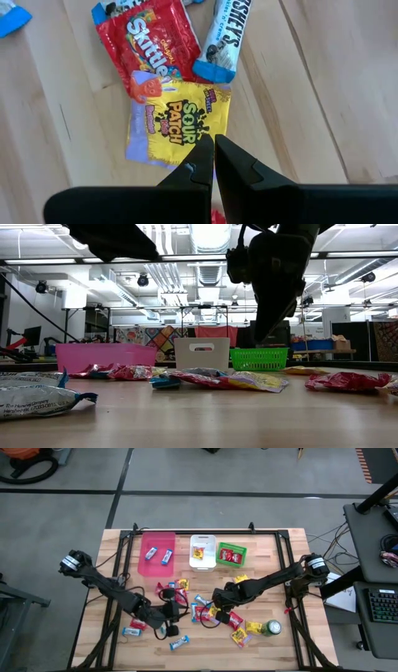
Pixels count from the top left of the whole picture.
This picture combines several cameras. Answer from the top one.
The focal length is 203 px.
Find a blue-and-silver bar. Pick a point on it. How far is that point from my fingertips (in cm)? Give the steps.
Where the fingertips would meet: pixel (217, 145), depth: about 10.9 cm
Blue-and-silver bar: pixel (225, 40), depth: about 14.7 cm
Ahead = object depth - fingertip depth = 14.7 - 10.9 = 3.8 cm
Right of the fingertips: about 1.0 cm
Down from the fingertips: about -7.0 cm
Total distance = sqrt(ahead^2 + right^2 + down^2) = sqrt(3.8^2 + 1.0^2 + (-7.0)^2) = 8.0 cm
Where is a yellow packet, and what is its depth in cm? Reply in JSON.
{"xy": [177, 121], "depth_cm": 15.8}
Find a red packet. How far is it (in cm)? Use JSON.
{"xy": [146, 46], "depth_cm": 15.9}
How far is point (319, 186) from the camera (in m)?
0.04
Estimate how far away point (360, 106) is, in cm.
15.1
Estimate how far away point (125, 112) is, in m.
0.17
